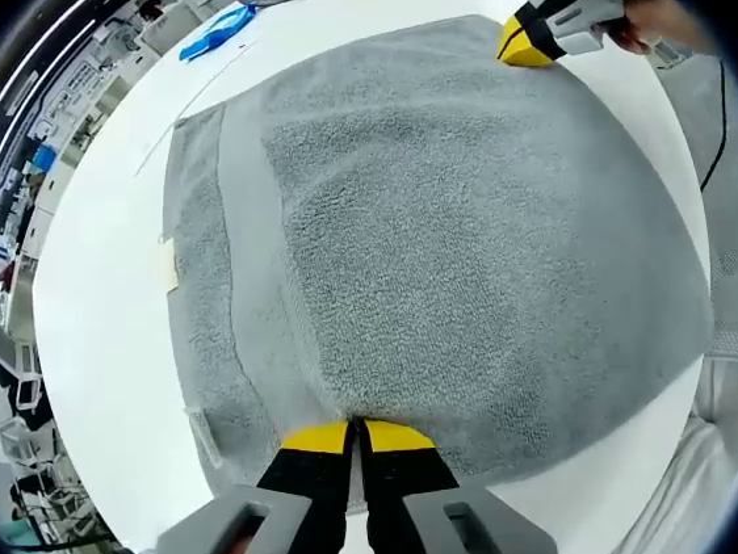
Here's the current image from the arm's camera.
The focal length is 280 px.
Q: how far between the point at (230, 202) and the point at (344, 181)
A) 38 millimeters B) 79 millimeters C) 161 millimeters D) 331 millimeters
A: B
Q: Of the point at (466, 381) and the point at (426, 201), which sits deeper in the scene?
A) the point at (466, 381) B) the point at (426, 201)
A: B
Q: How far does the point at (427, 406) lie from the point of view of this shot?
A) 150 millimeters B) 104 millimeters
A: B
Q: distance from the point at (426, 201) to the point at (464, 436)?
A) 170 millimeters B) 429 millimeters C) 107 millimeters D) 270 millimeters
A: C
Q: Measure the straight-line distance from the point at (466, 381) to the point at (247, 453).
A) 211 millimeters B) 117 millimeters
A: B
